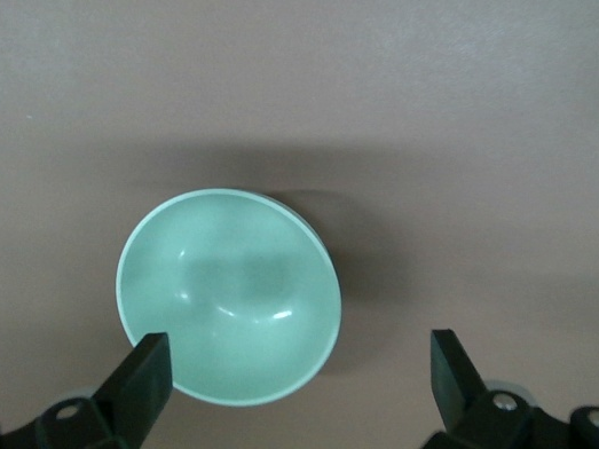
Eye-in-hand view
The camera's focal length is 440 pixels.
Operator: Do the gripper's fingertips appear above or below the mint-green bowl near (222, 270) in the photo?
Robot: In the photo, the gripper's fingertips are below the mint-green bowl near (222, 270).
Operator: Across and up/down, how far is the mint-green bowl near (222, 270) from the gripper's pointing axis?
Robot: Move 6.3 centimetres to the left and 2.3 centimetres down.
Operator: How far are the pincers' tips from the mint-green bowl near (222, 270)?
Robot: About 15.7 centimetres straight-line.
